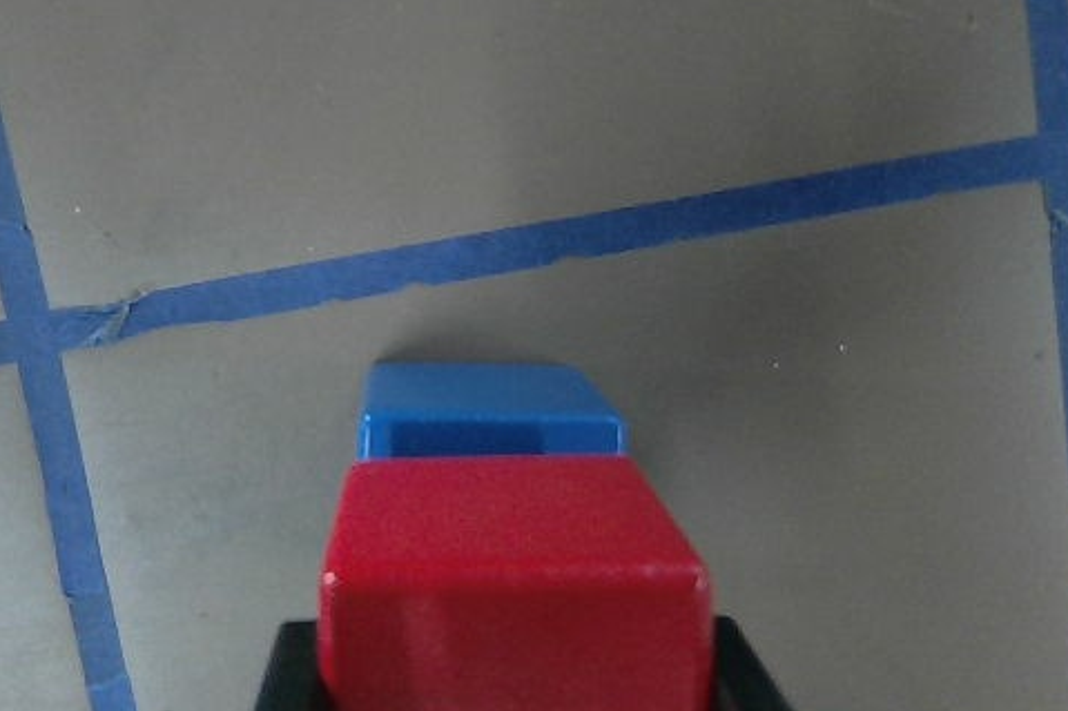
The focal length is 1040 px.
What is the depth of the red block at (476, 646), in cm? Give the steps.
Physical size ≈ 5.0 cm
Opposite edges: (319, 646), (710, 646)
Apparent size = 710 − 319 = 391 px
Depth = focal length × physical size ÷ apparent size = 1040 × 5.0 ÷ 391 = 13.3 cm
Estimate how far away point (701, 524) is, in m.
0.245
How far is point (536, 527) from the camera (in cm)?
14.4
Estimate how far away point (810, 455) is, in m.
0.243
